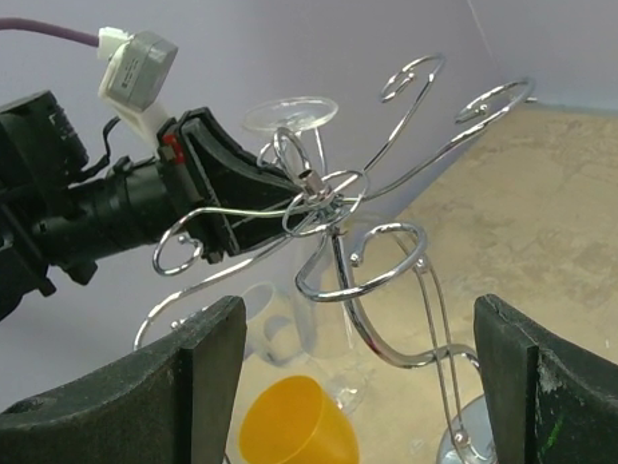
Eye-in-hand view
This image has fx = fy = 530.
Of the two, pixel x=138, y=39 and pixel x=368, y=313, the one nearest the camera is pixel x=138, y=39.
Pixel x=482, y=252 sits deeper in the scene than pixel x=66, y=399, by 58.8cm.
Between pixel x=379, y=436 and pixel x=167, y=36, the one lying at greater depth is pixel x=167, y=36.
